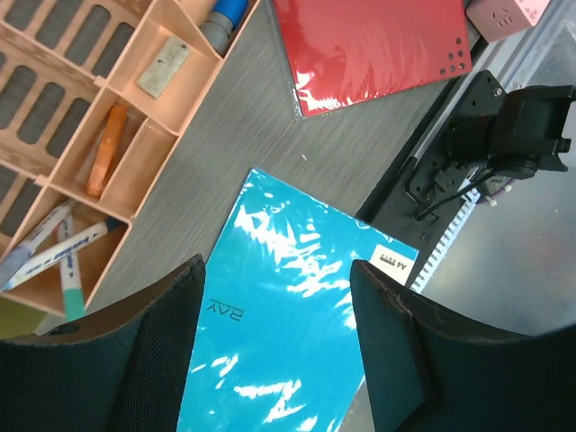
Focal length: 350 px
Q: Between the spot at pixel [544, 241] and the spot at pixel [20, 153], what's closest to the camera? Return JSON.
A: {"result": "spot at pixel [20, 153]"}
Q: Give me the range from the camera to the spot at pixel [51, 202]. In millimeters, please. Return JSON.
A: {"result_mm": 273}
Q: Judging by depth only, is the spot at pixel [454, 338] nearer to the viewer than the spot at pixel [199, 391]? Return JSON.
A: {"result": true}
